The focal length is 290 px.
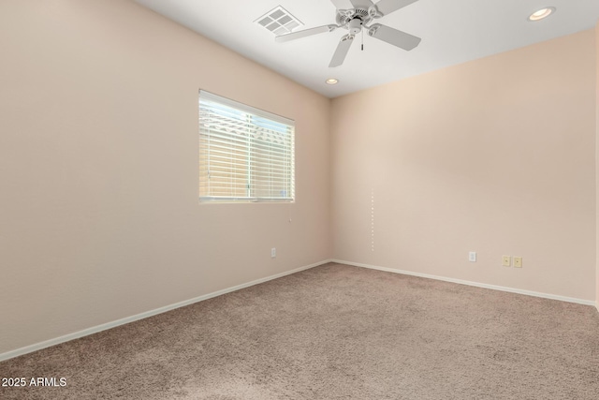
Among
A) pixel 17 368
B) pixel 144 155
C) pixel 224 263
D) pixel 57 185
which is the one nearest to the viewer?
pixel 17 368

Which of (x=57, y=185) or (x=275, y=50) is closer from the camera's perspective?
(x=57, y=185)

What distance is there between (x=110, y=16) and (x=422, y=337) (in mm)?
3403

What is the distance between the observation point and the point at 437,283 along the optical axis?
3.44 m

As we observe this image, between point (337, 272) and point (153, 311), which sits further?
point (337, 272)

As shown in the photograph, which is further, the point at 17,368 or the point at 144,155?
the point at 144,155

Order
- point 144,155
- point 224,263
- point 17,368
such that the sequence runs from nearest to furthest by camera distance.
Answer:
point 17,368 → point 144,155 → point 224,263

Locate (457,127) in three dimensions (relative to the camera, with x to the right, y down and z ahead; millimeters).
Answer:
(1900, -868, 3461)

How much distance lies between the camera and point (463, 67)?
340cm

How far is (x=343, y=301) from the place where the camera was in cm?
284

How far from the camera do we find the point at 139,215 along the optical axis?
2.42 m

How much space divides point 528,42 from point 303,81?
250 centimetres

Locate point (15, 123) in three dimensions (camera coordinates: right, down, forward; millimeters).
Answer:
(-1817, -491, 1837)

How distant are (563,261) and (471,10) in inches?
99.5

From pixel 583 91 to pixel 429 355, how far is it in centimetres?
294

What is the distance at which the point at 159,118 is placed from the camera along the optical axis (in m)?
2.56

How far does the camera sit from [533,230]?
299cm

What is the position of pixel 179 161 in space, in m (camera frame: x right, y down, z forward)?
(-1.13, -0.36, 2.70)

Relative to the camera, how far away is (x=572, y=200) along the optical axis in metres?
2.80

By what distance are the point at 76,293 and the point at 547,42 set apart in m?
4.79

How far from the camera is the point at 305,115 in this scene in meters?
4.18

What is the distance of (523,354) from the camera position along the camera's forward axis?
1827 millimetres

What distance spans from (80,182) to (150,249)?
0.75m
